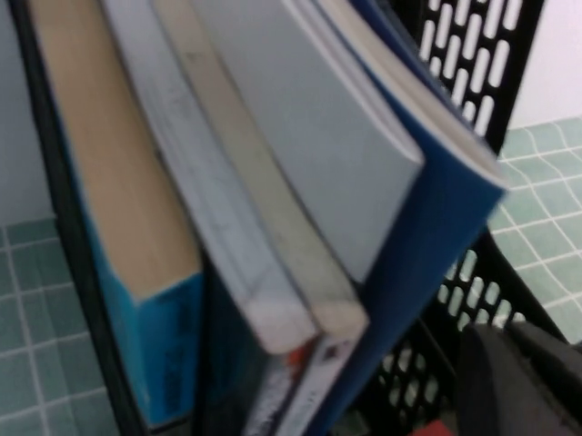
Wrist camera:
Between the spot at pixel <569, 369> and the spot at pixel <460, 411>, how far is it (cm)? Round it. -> 3 cm.
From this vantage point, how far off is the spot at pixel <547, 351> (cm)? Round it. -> 10 cm.
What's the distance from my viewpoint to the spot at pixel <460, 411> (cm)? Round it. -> 11 cm.
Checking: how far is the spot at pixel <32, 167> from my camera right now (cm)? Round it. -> 35 cm.
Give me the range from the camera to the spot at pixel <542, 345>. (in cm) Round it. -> 10 cm.
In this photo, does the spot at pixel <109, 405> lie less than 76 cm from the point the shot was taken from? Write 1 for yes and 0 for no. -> 1
